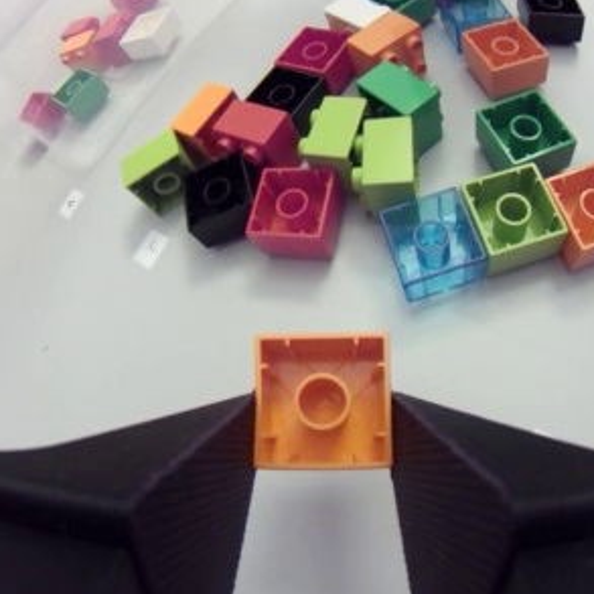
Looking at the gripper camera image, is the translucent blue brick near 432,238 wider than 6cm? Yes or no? no
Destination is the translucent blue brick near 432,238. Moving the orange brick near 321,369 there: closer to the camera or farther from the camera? farther
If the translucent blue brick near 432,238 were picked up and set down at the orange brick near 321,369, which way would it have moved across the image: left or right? left
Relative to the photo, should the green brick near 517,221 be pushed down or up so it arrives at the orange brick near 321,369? down
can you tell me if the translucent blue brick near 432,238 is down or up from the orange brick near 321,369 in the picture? up
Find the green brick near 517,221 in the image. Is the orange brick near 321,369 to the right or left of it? left
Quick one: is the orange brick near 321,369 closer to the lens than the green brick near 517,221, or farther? closer
